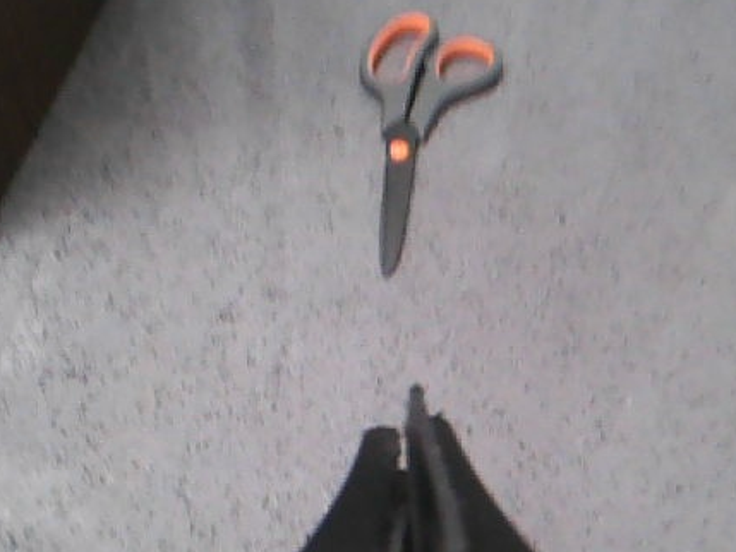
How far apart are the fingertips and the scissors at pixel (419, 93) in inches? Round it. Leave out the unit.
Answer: 14
